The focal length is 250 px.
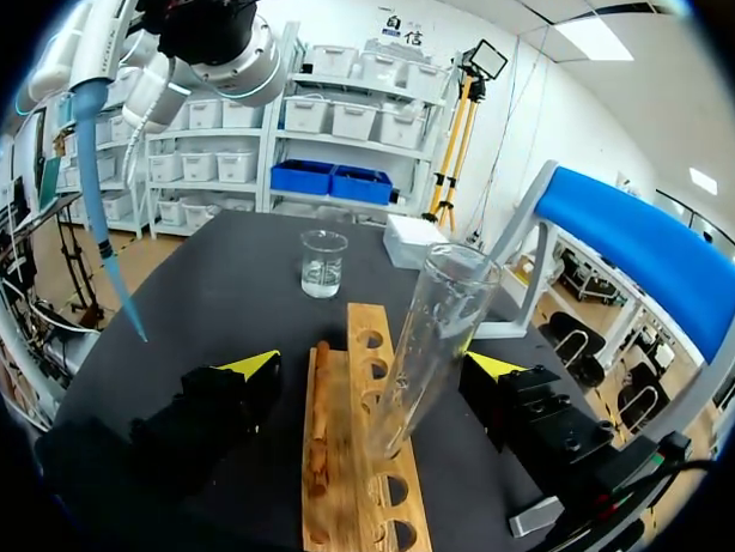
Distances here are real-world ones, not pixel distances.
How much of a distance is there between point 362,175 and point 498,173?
141.8 centimetres

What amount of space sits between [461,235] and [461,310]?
268.0 cm

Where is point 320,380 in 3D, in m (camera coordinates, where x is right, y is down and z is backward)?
(-0.038, 0.083, -0.187)

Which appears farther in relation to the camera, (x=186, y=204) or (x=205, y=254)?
(x=186, y=204)

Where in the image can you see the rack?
(357,465)

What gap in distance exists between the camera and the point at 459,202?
2.33m

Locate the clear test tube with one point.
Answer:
[436, 322]

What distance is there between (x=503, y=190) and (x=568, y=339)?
1.99m

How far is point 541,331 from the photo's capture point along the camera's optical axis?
103.1 centimetres

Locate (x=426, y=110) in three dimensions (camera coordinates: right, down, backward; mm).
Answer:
(483, -1360, -1721)

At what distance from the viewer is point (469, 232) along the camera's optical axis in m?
2.50

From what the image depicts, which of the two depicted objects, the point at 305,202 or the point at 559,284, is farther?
the point at 559,284

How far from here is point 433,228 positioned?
0.54m

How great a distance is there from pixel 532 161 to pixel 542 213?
2733mm

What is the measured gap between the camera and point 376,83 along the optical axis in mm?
1323

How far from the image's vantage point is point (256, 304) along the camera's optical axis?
12.88 inches

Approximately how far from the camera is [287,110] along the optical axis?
4.285ft

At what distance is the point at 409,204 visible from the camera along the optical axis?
1864 millimetres

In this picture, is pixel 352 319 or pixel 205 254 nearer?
pixel 352 319
